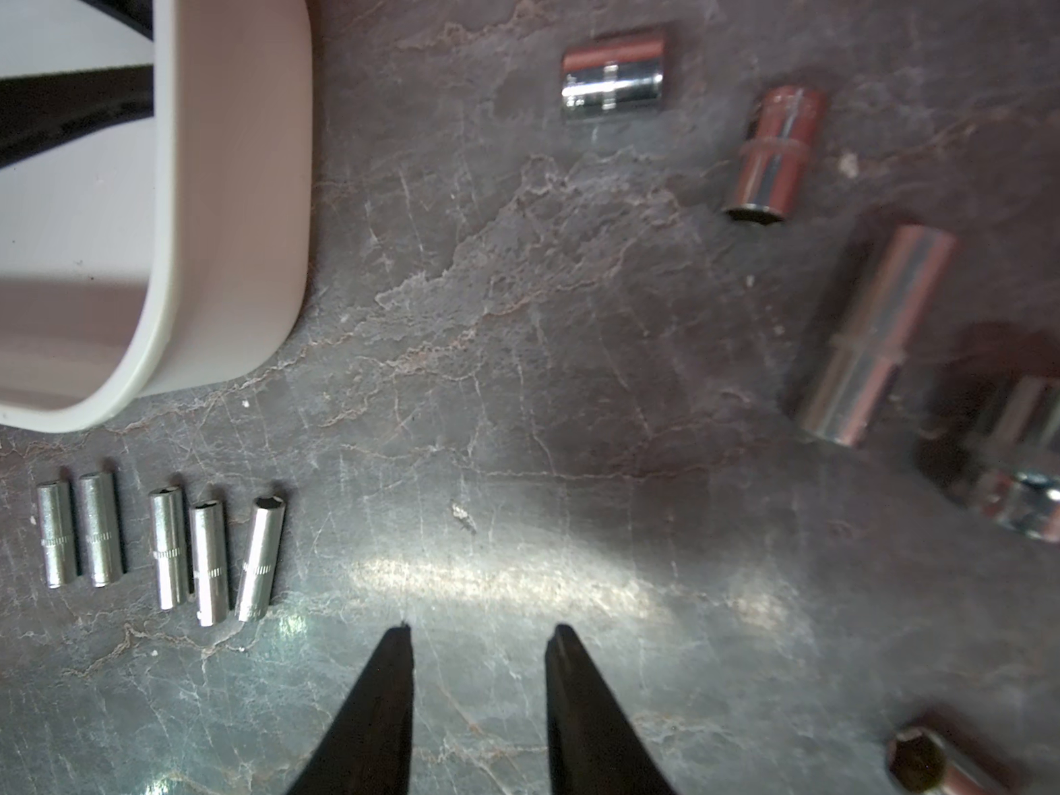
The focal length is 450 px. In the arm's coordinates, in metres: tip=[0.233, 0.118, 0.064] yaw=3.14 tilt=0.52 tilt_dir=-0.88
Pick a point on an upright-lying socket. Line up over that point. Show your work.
Upright-lying socket: at (208, 512)
Going straight down, the gripper lands at: (534, 553)
Gap right in the picture ≈ -0.131 m
Gap up in the picture ≈ 0.001 m
Picture right, in the arm's axes = (cos(yaw), sin(yaw)) = (cos(3.14), sin(3.14)) = (-1.000, 0.002)
Picture up, in the arm's axes = (-sin(yaw), cos(yaw)) = (-0.002, -1.000)
Move = gap right × picture right + gap up × picture up = -0.131 × (-1.000, 0.002) + 0.001 × (-0.002, -1.000) = (0.131, -0.001) m
Target = tip + move = (0.233, 0.118) + (0.131, -0.001) = (0.364, 0.117) m
Distance to move = √(0.131² + (-0.001)²) = 0.131 m
Lined up before the move (within 0.02 m)? 0.131 ≥ 0.02, so no
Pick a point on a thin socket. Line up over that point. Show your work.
Thin socket: at (267, 520)
Going straight down, the gripper lands at: (534, 553)
Gap right in the picture ≈ -0.100 m
Gap up in the picture ≈ 0.002 m
Picture right, in the arm's axes = (cos(yaw), sin(yaw)) = (cos(3.14), sin(3.14)) = (-1.000, 0.002)
Picture up, in the arm's axes = (-sin(yaw), cos(yaw)) = (-0.002, -1.000)
Move = gap right × picture right + gap up × picture up = -0.100 × (-1.000, 0.002) + 0.002 × (-0.002, -1.000) = (0.100, -0.002) m
Target = tip + move = (0.233, 0.118) + (0.100, -0.002) = (0.333, 0.116) m
Distance to move = √(0.100² + (-0.002)²) = 0.100 m
Lined up before the move (within 0.02 m)? 0.100 ≥ 0.02, so no
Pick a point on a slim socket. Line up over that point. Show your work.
Slim socket: at (51, 493)
Going straight down, the gripper lands at: (534, 553)
Gap right in the picture ≈ -0.227 m
Gap up in the picture ≈ 0.000 m
Picture right, in the arm's axes = (cos(yaw), sin(yaw)) = (cos(3.14), sin(3.14)) = (-1.000, 0.002)
Picture up, in the arm's axes = (-sin(yaw), cos(yaw)) = (-0.002, -1.000)
Move = gap right × picture right + gap up × picture up = -0.227 × (-1.000, 0.002) + 0.000 × (-0.002, -1.000) = (0.227, 0.000) m
Target = tip + move = (0.233, 0.118) + (0.227, 0.000) = (0.460, 0.118) m
Distance to move = √(0.227² + 0.000²) = 0.227 m
Lined up before the move (within 0.02 m)? 0.227 ≥ 0.02, so no
